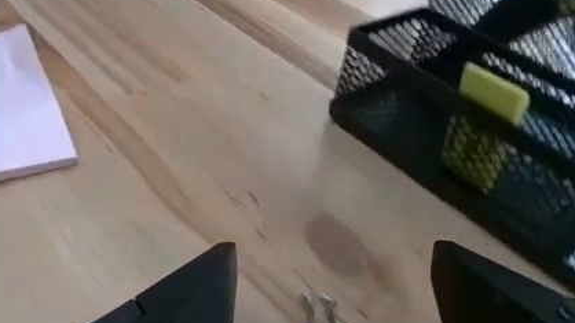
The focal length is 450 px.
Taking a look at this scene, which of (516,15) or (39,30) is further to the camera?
(39,30)

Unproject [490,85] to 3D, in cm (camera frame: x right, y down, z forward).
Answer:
(6.3, -2.3, 13.6)

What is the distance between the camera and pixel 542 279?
13.8cm

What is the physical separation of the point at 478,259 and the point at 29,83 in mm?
163

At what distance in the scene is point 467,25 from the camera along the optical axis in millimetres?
192

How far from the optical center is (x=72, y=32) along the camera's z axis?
0.711 ft

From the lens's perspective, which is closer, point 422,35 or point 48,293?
point 48,293

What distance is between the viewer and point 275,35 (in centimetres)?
24.3

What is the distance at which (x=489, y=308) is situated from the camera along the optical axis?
3.06 inches

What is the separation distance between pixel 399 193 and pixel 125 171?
0.10m

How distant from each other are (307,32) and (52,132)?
0.15 meters

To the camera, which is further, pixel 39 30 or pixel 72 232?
pixel 39 30

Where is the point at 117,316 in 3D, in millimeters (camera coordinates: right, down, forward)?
(-26, 23, 67)

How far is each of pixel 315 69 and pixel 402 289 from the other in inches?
4.93

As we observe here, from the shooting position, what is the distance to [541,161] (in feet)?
0.44

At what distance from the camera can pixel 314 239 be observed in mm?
137

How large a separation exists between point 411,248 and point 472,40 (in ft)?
0.32

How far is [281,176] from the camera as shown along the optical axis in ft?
0.52

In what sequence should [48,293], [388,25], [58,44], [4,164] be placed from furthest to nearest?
[58,44]
[388,25]
[4,164]
[48,293]

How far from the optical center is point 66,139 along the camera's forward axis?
0.15 metres

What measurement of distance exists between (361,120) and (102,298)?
0.374ft

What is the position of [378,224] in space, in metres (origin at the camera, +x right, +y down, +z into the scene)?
(0.030, 0.021, 0.146)

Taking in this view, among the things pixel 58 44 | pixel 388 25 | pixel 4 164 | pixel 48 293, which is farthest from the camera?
pixel 58 44
